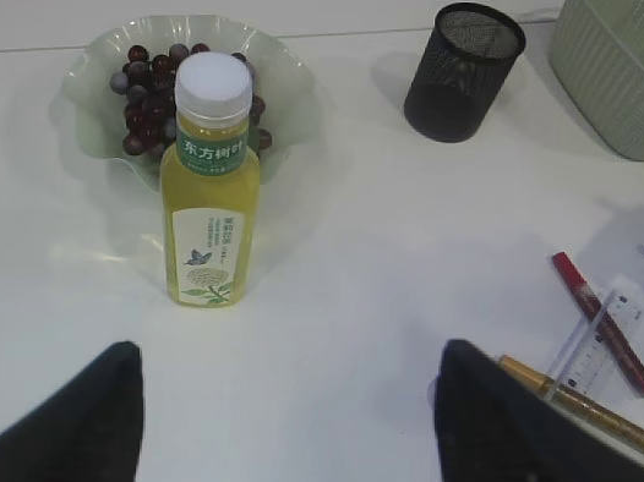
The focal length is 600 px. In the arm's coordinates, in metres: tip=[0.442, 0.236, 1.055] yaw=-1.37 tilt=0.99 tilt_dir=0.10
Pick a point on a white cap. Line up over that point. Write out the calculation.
White cap: at (212, 78)
Spot straight below the gripper: below the picture
Gap right in the picture ≈ -0.024 m
Gap up in the picture ≈ 0.197 m
Picture right, in the arm's axes = (cos(yaw), sin(yaw)) = (cos(-1.37), sin(-1.37)) = (0.199, -0.980)
Picture up, in the arm's axes = (-sin(yaw), cos(yaw)) = (0.980, 0.199)
Move = gap right · picture right + gap up · picture up = -0.024 · (0.199, -0.980) + 0.197 · (0.980, 0.199) = (0.188, 0.063) m
New position = tip + move = (0.442, 0.236) + (0.188, 0.063) = (0.630, 0.299) m
Length of the move = √(0.188² + 0.063²) = 0.198 m
Lined up before moving (within 0.02 m)? 0.198 ≥ 0.02, so no
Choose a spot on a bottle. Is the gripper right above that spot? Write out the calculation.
Bottle: at (209, 173)
Spot straight below the gripper: below the picture
Gap right in the picture ≈ -0.022 m
Gap up in the picture ≈ 0.179 m
Picture right, in the arm's axes = (cos(yaw), sin(yaw)) = (cos(-1.37), sin(-1.37)) = (0.199, -0.980)
Picture up, in the arm's axes = (-sin(yaw), cos(yaw)) = (0.980, 0.199)
Move = gap right · picture right + gap up · picture up = -0.022 · (0.199, -0.980) + 0.179 · (0.980, 0.199) = (0.171, 0.057) m
New position = tip + move = (0.442, 0.236) + (0.171, 0.057) = (0.613, 0.293) m
Length of the move = √(0.171² + 0.057²) = 0.180 m
Lined up (within 0.02 m)? 0.180 ≥ 0.02, so no
